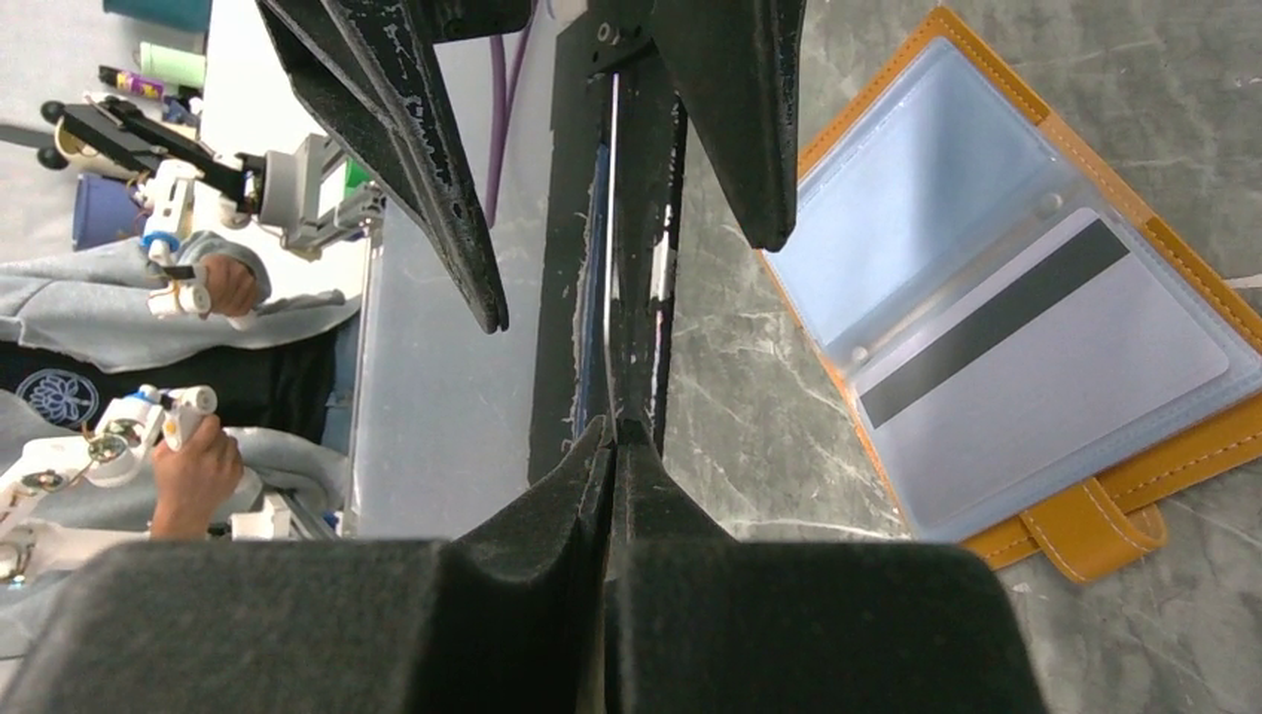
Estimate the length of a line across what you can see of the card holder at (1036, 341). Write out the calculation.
Actual span ≈ 15.8 cm
Edges: (808, 147), (1158, 497)
Span in pixels = √((1158 - 808)² + (497 - 147)²) = 495 px
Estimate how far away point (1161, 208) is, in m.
0.16
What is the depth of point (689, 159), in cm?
31.5
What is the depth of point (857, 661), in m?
0.03
